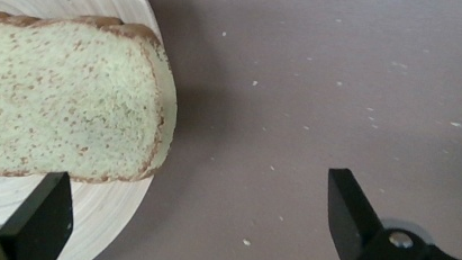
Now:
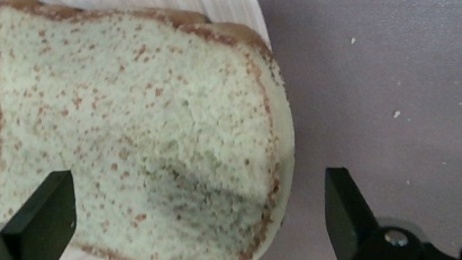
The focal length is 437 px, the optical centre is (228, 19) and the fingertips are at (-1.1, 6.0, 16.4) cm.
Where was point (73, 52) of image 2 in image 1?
[34, 47]
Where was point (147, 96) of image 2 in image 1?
[84, 72]
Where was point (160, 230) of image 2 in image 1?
[96, 155]
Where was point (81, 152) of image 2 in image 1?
[44, 112]
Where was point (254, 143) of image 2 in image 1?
[148, 96]
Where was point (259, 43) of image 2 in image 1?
[150, 35]
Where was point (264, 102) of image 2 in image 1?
[152, 71]
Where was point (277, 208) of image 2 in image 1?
[163, 134]
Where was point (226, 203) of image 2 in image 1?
[134, 133]
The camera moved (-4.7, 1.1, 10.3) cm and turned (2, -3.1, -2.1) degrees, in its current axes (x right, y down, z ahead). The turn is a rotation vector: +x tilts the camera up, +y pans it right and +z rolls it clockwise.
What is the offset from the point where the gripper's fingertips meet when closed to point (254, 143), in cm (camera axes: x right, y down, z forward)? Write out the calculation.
Same point in image 1: (148, 96)
Lens distortion: small
Corrected for the turn = (148, 96) rotated by (-2, 3.1, 2.1) degrees = (169, 109)
Shift in x = 169 − 254 = -85 px
Pixels from centre = 169 − 228 = -59 px
Depth = (focal length × move right − pixels from centre × move ahead) / shift = (437 × (-4.7) − (-59) × 10.3) / (-85) = (-2053.9 − (-607.7)) / (-85) = -1446.2 / (-85) = 17.0 cm
Right of the camera = (x − centre x) × depth / focal length = (254 − 228) × 17.0 / 437 = 1.0 cm
Down from the camera = (y − centre y) × depth / focal length = (143 − 19) × 17.0 / 437 = 4.8 cm
Offset = (right, down, depth) − fingertips = (1.0, 4.8, 17.0) − (-1.1, 6.0, 16.4) = (2.1, -1.2, 0.6) cm
Between the fingers? maybe
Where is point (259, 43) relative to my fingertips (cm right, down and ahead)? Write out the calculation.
Same point in image 1: (150, 35)
Lens distortion: small
Corrected for the turn = (150, 35) rotated by (-2, 3.1, 2.1) degrees = (173, 48)
Shift in x = 173 − 259 = -86 px
Pixels from centre = 173 − 228 = -55 px
Depth = (focal length × move right − pixels from centre × move ahead) / shift = (437 × (-4.7) − (-55) × 10.3) / (-86) = (-2053.9 − (-566.5)) / (-86) = -1487.4 / (-86) = 17.3 cm
Right of the camera = (x − centre x) × depth / focal length = (259 − 228) × 17.3 / 437 = 1.2 cm
Down from the camera = (y − centre y) × depth / focal length = (43 − 19) × 17.3 / 437 = 1.0 cm
Offset = (right, down, depth) − fingertips = (1.2, 1.0, 17.3) − (-1.1, 6.0, 16.4) = (2.3, -5.0, 0.9) cm
Between the fingers? no
